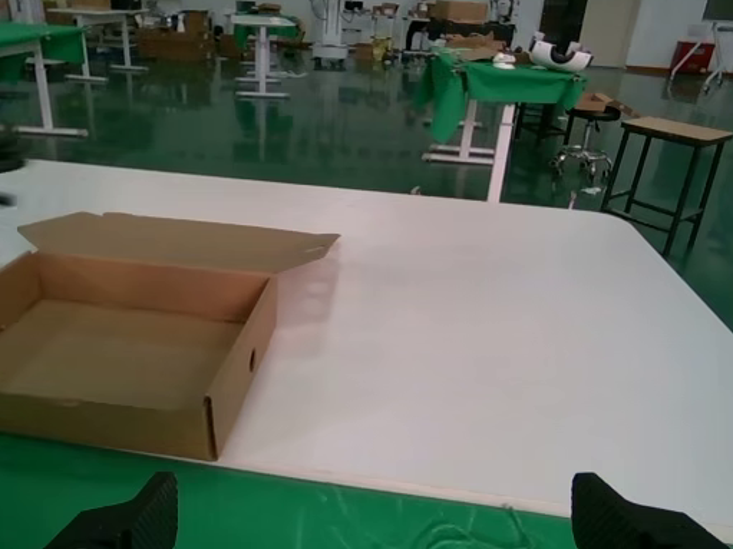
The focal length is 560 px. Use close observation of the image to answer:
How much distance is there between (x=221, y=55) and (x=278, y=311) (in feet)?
22.159

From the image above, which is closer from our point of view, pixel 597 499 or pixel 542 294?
pixel 597 499

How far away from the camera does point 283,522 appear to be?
35.6cm

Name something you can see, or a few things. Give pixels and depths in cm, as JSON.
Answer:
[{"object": "empty box", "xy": [66, 413], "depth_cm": 37.7}]

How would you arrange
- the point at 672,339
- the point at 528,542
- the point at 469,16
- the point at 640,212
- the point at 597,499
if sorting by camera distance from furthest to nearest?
the point at 469,16 > the point at 640,212 > the point at 672,339 > the point at 528,542 > the point at 597,499

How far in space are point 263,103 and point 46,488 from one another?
509.6 centimetres

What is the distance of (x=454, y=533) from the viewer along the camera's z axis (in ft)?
1.174

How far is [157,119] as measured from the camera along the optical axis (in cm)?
436.3

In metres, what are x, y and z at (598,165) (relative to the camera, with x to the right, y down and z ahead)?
(1.487, -0.702, 3.638)

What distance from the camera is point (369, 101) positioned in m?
5.325

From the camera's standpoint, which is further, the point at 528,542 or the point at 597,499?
the point at 528,542

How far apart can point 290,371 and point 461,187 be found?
3183 millimetres

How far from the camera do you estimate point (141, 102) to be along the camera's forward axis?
15.794 ft

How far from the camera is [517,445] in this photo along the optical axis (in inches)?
17.17

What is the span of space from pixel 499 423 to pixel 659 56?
7910 millimetres

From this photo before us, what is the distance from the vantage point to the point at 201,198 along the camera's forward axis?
0.906m

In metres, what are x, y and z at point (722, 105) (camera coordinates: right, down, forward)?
(3.722, -1.777, 5.942)

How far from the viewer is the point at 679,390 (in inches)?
20.27
